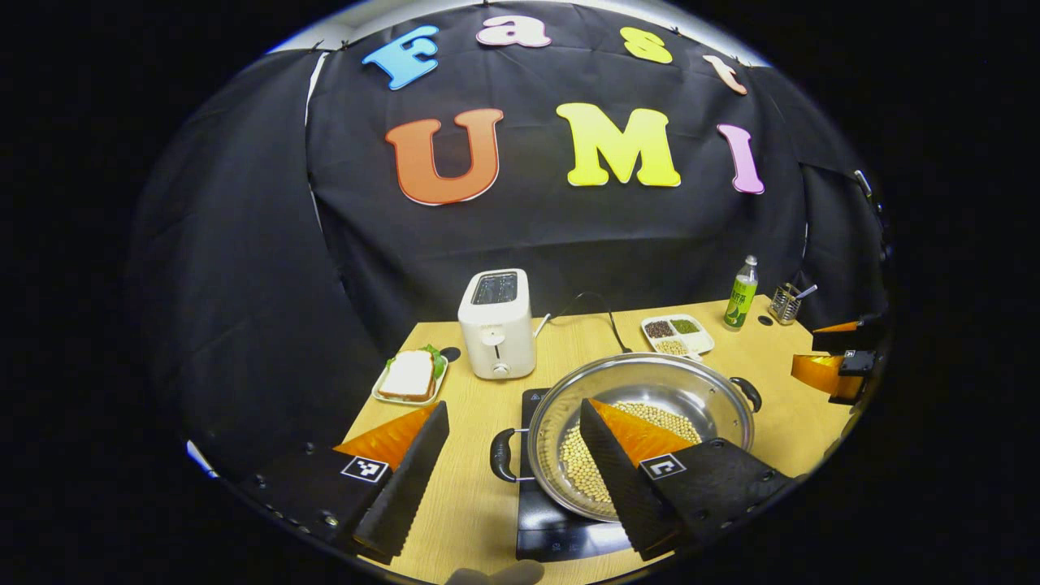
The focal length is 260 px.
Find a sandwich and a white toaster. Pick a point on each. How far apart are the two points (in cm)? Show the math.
Sandwich: at (409, 375), depth ≈ 42.0 cm
White toaster: at (497, 324), depth ≈ 39.4 cm
Offset across the image ≈ 19.9 cm
Depth offset = 42.0 - 39.4 = 2.6 cm
Distance = √(offset across the image² + depth offset²) = √(19.9² + 2.6²) = 20.1 cm
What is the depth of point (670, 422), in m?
0.264
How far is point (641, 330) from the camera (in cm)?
55.6
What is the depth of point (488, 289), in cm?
49.3
